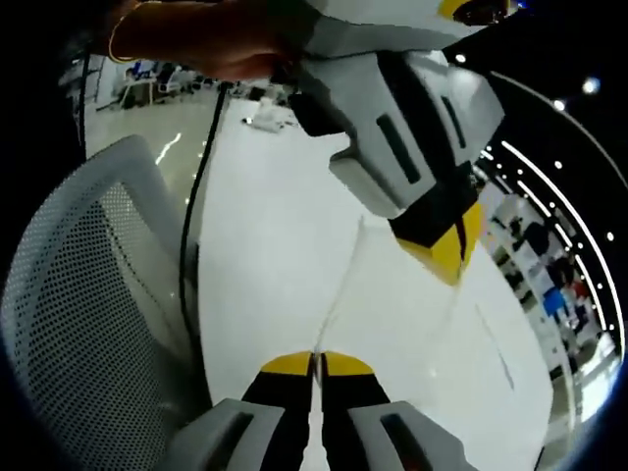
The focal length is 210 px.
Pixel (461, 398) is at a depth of 206 millimeters.
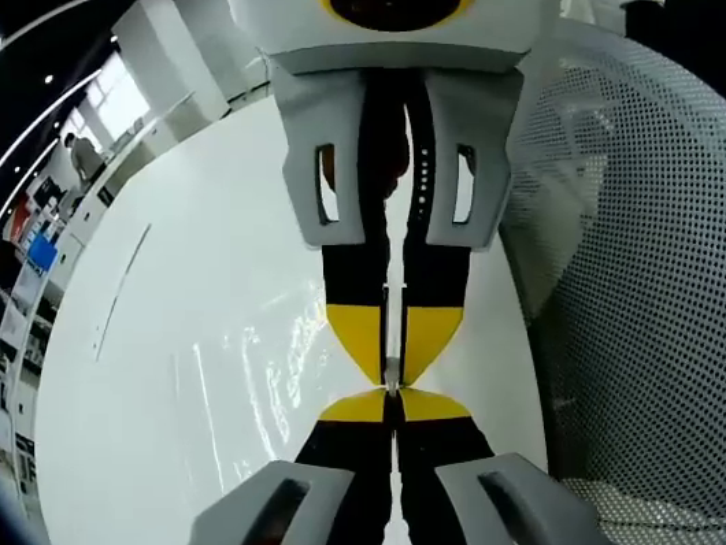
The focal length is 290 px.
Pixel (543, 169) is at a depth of 182 millimeters.
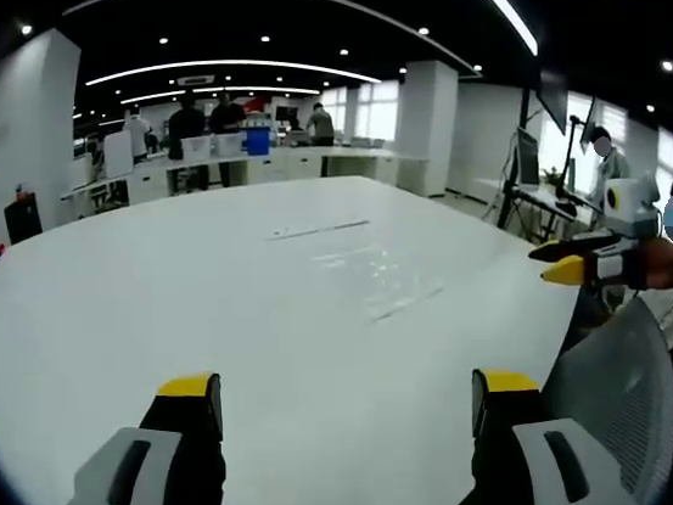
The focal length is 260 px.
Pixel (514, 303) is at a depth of 400 millimeters.
